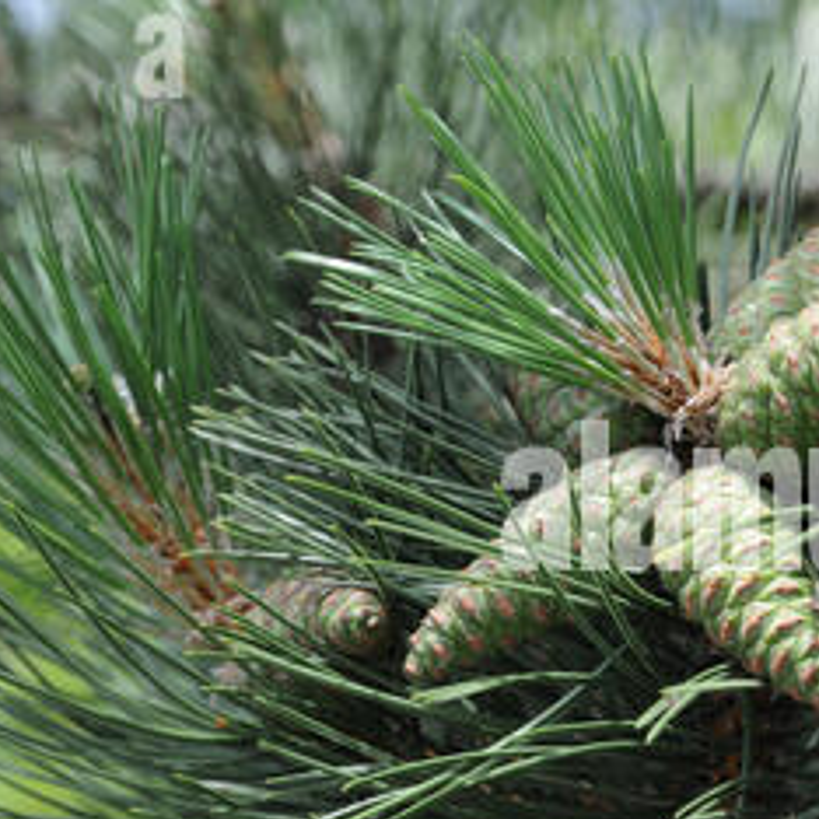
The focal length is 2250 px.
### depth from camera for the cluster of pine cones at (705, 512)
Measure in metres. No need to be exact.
Its depth is about 0.39 metres.

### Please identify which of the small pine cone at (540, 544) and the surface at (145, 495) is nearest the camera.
Closer: the small pine cone at (540, 544)

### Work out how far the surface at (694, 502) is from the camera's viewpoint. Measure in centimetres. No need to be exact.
Depth: 40 centimetres.

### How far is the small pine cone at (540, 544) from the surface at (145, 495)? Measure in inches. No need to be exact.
~4 inches

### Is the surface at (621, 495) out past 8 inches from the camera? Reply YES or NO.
YES

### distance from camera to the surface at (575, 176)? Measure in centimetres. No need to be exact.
About 41 centimetres.

